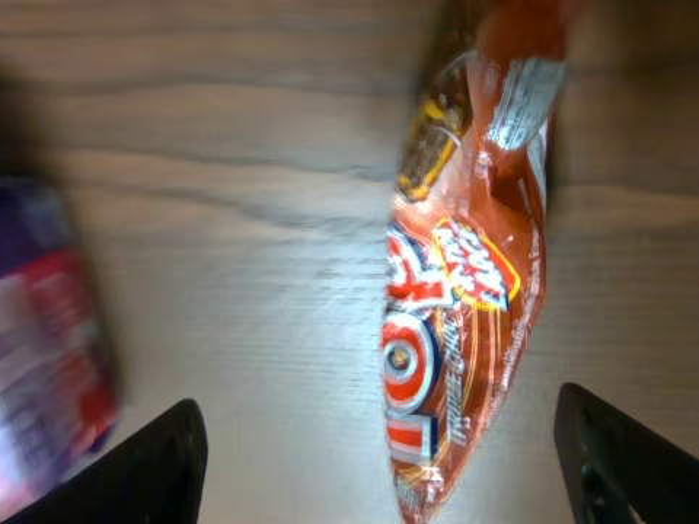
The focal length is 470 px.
Looking at this photo, what's the depth of the spot at pixel (219, 48) (cm)? Reply in plain English. Along the camera's viewing axis, the spot at pixel (219, 48) is 13.8 centimeters out.
the depth at the spot at pixel (258, 425) (cm)? Reply in plain English. The camera sees the spot at pixel (258, 425) at a depth of 21.4 centimeters.
Camera distance of the spot at pixel (594, 117) (cm)? Reply in plain English. In this image, the depth of the spot at pixel (594, 117) is roughly 12.5 centimeters.
